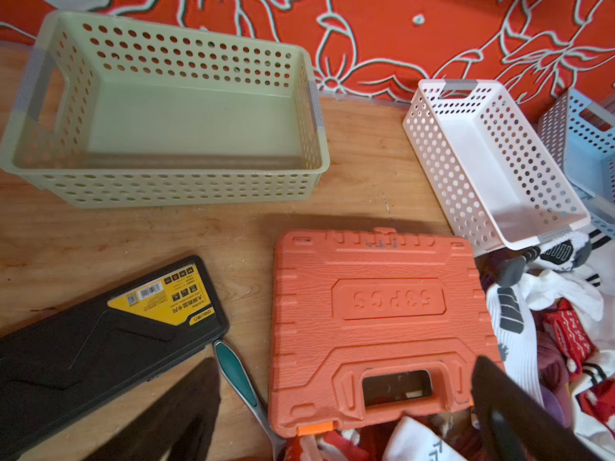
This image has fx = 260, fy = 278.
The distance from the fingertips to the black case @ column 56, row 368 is 11.2 inches.
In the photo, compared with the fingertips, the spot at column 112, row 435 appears lower.
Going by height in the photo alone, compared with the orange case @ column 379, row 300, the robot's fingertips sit lower.
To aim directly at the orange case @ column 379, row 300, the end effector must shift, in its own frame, down.
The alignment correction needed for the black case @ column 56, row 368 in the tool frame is 9.7 inches left and 4.6 inches down.
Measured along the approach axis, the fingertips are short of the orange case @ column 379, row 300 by 6.4 inches.
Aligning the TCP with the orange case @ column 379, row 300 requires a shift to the right.
